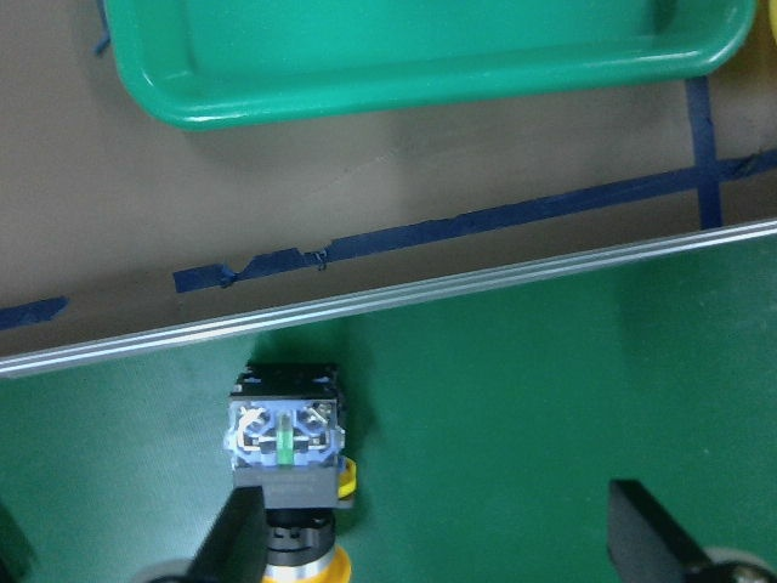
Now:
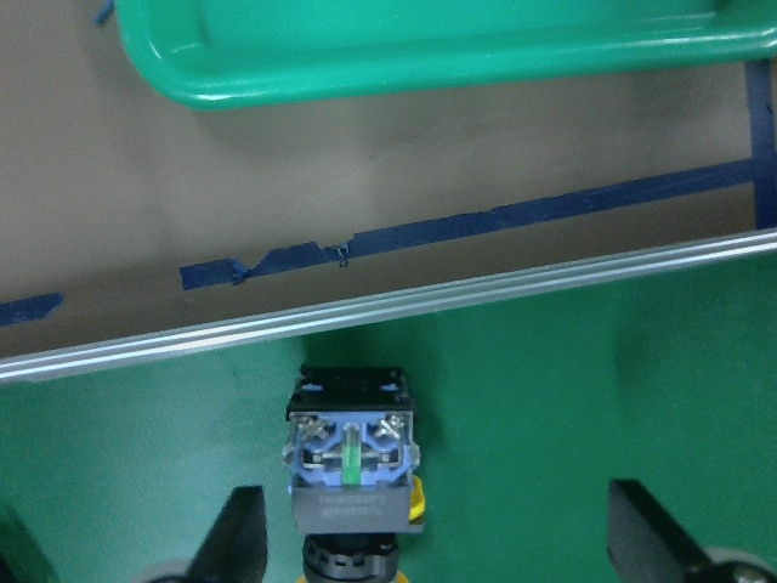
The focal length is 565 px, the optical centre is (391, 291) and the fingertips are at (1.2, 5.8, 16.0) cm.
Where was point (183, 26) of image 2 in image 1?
[174, 55]
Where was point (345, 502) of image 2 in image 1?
[280, 480]
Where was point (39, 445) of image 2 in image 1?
[18, 435]
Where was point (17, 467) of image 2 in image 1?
[0, 456]
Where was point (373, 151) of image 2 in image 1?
[347, 164]
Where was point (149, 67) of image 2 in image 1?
[142, 93]
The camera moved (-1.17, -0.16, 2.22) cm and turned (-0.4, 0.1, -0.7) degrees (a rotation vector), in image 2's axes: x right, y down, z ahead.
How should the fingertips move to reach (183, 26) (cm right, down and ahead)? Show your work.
In image 1: (174, 55)
Lens distortion: small
Corrected for the turn = (174, 55) rotated by (0.4, -0.1, 0.7) degrees = (175, 48)
Parallax in y = 48 - 26 = 22 px
Pixels from centre = 48 - 291 = -243 px
Depth = (focal length * move down - pixels from centre * move ahead) / parallax = (565 * (-0.16) - (-243) * 2.22) / 22 = (-90.4 - (-539.46)) / 22 = 449.06 / 22 = 20.4 cm
Right of the camera = (x - centre x) * depth / focal length = (183 - 391) * 20.4 / 565 = -7.5 cm
Down from the camera = (y - centre y) * depth / focal length = (26 - 291) * 20.4 / 565 = -9.6 cm
From the fingertips = (right, down, depth) - fingertips = (-7.5, -9.6, 20.4) - (1.2, 5.8, 16.0) = (-8.7, -15.4, 4.4) cm
Between the fingers? no
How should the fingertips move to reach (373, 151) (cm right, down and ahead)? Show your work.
In image 1: (347, 164)
Lens distortion: small
Corrected for the turn = (347, 164) rotated by (0.4, -0.1, 0.7) degrees = (348, 159)
Parallax in x = 348 - 373 = -25 px
Pixels from centre = 348 - 391 = -43 px
Depth = (focal length * move right - pixels from centre * move ahead) / parallax = (565 * (-1.17) - (-43) * 2.22) / (-25) = (-661.05 - (-95.46)) / (-25) = -565.59 / (-25) = 22.6 cm
Right of the camera = (x - centre x) * depth / focal length = (373 - 391) * 22.6 / 565 = -0.7 cm
Down from the camera = (y - centre y) * depth / focal length = (151 - 291) * 22.6 / 565 = -5.6 cm
From the fingertips = (right, down, depth) - fingertips = (-0.7, -5.6, 22.6) - (1.2, 5.8, 16.0) = (-1.9, -11.4, 6.6) cm
Between the fingers? no
